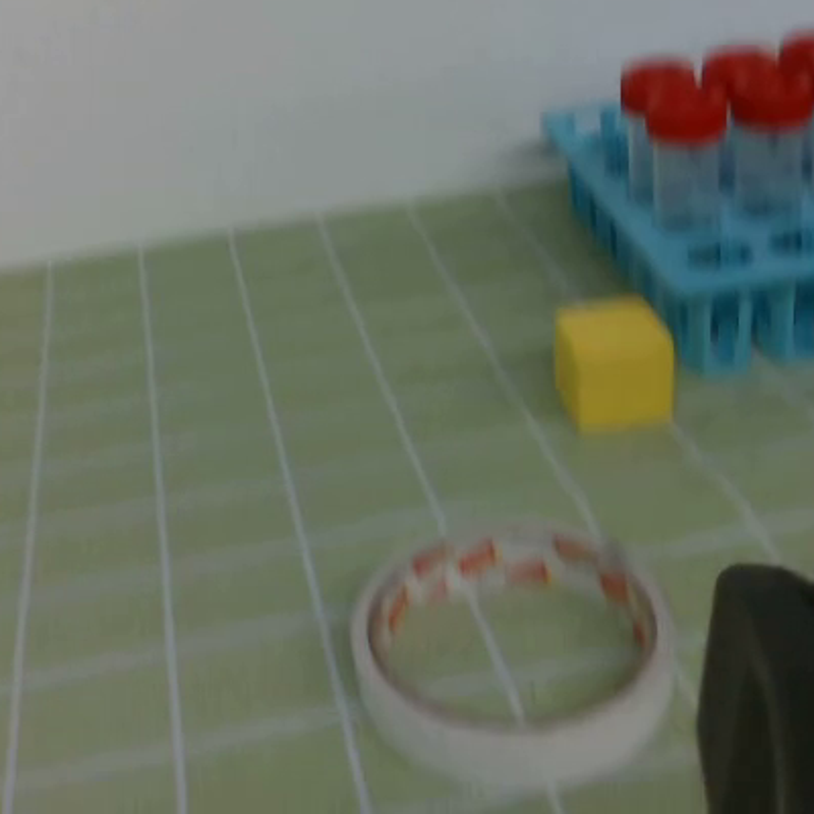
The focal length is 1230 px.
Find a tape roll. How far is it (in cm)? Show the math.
Location: (501, 753)
Edge pixels: (359, 683), (673, 634)
Span in pixels = sqrt((673 - 359)**2 + (683 - 634)**2) = 318 px
True span ~ 9.3 cm
Distance = focal length * true span / span in pixels = 1230 * 9.3 / 318 = 36.0 cm
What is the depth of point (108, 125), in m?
0.68
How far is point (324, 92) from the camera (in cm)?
69.0
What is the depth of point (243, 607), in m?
0.43
